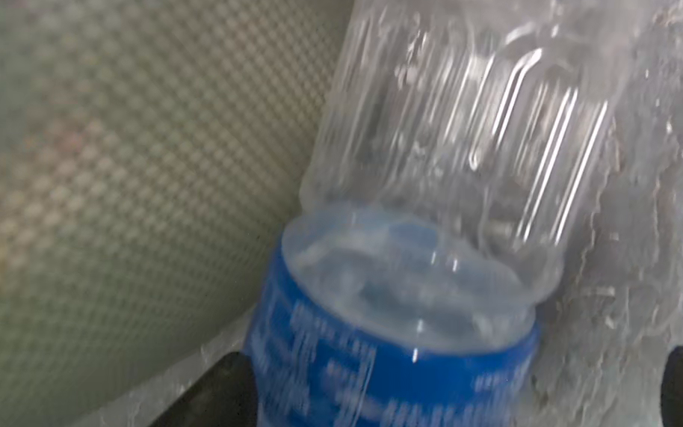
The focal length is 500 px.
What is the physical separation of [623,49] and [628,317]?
67 millimetres

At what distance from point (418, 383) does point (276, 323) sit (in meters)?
0.03

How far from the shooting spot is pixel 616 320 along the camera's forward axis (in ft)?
0.42

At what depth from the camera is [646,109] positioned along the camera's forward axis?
4.57 inches

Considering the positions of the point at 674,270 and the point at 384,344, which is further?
the point at 674,270

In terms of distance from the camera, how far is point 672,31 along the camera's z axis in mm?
109

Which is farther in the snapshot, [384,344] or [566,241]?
[566,241]

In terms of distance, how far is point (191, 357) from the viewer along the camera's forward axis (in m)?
0.22

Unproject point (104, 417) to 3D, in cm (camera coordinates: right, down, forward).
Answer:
(-8.9, 7.2, 25.0)

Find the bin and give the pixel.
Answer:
(13,22)

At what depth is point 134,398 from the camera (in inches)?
9.39

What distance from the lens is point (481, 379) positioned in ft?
0.33

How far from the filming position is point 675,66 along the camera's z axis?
0.11 m

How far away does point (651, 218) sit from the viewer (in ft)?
0.39

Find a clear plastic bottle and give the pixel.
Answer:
[456,108]

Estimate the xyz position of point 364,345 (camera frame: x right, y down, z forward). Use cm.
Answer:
(0.5, 2.1, 9.9)

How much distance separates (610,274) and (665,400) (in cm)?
4.2

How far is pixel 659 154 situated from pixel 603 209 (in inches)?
0.80

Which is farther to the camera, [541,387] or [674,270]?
[541,387]
